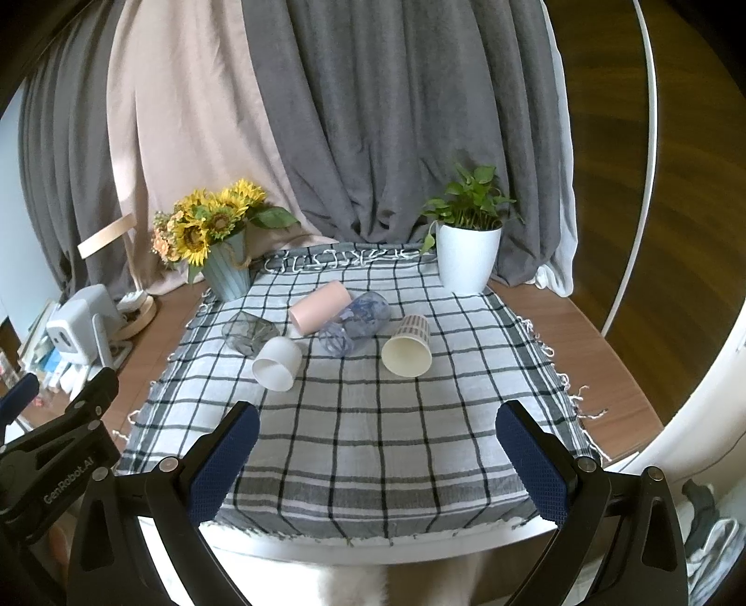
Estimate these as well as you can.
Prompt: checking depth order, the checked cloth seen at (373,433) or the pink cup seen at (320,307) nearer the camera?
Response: checked cloth

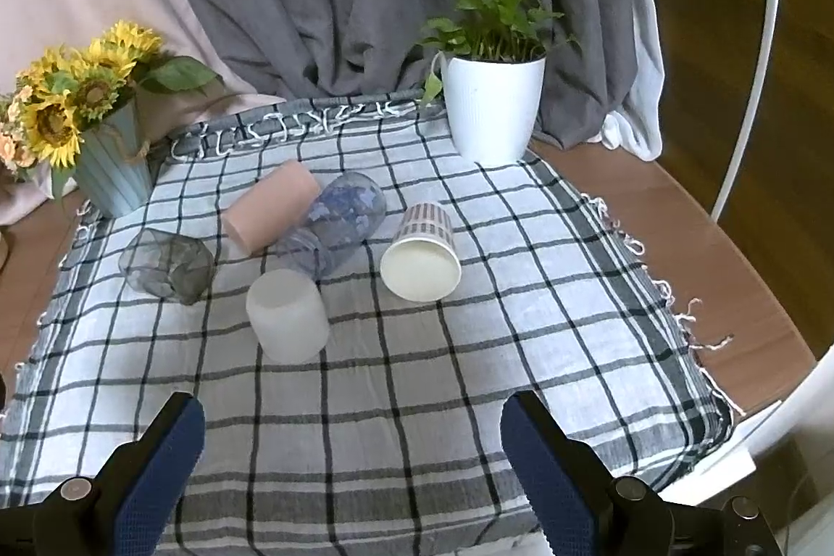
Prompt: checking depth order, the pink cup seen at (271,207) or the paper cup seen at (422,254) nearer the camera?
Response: paper cup

